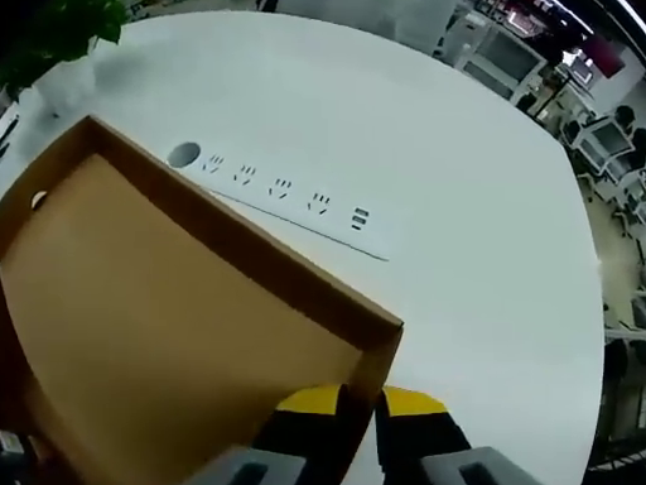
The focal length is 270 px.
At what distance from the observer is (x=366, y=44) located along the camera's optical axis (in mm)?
475

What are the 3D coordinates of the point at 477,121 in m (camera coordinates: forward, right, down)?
(0.367, 0.256, -0.214)

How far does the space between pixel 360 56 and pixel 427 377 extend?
54.6 cm

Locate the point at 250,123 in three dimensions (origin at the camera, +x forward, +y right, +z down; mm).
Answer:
(306, -94, -152)

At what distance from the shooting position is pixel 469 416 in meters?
0.169

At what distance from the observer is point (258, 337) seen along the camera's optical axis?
13.3 cm

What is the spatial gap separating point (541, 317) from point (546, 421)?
123 mm

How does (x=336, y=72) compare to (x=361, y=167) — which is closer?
(x=361, y=167)

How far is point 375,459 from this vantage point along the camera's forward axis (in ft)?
0.499

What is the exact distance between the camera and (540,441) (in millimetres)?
148

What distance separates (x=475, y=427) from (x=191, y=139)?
1.434 feet

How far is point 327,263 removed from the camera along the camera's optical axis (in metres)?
0.227

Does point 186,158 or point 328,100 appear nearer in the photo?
point 186,158

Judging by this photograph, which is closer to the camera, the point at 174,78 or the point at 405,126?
the point at 405,126

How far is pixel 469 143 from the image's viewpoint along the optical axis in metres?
0.331

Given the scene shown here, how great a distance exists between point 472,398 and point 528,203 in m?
0.274

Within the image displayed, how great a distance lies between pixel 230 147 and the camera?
0.934ft

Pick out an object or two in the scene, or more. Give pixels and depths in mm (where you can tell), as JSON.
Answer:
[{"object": "box lid", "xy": [167, 325], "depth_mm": 126}, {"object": "white power strip", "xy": [280, 192], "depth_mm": 257}, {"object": "potted green plant", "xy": [66, 34]}]
